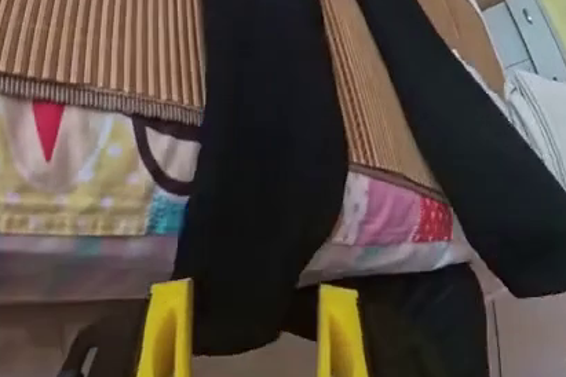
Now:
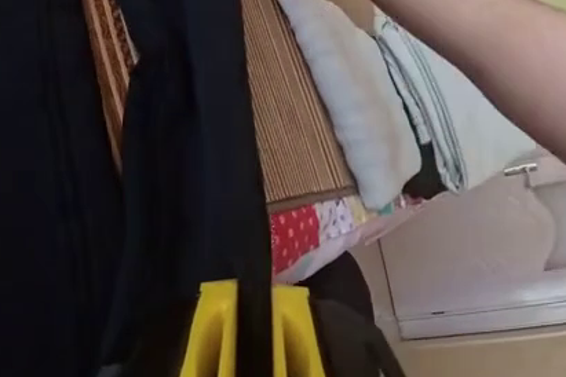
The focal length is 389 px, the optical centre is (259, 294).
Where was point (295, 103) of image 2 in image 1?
hidden
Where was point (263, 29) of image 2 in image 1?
hidden
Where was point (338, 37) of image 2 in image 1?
hidden
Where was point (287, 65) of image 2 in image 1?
hidden
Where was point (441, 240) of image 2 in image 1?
[557, 324]
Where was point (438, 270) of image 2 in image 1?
[551, 356]
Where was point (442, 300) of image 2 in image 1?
out of view
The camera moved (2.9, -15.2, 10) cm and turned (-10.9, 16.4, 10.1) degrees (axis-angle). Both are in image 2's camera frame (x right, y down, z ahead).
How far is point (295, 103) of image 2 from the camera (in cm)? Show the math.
Same point in image 1: hidden, so can't triangulate
Depth by eye ≈ 42.1 cm
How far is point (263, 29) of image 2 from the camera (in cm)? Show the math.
Same point in image 1: hidden, so can't triangulate
Depth by eye ≈ 39.5 cm
